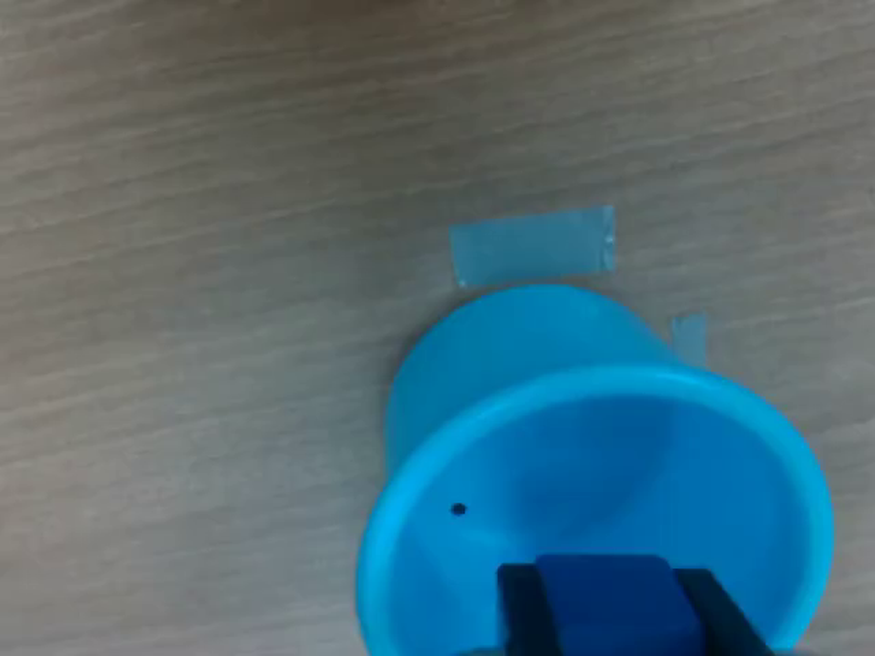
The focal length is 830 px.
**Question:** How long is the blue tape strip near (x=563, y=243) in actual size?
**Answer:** 0.044 m

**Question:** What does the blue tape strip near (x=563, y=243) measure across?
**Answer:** 0.017 m

